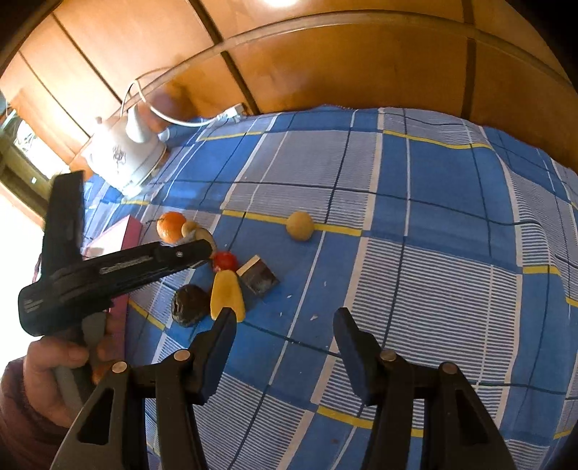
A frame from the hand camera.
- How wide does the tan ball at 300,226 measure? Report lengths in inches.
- 1.0 inches wide.
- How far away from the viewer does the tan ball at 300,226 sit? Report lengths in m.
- Somewhere near 0.204 metres.
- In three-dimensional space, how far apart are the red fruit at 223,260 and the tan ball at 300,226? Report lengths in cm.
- Approximately 8.0 centimetres.
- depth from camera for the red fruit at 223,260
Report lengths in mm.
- I'd say 210 millimetres.
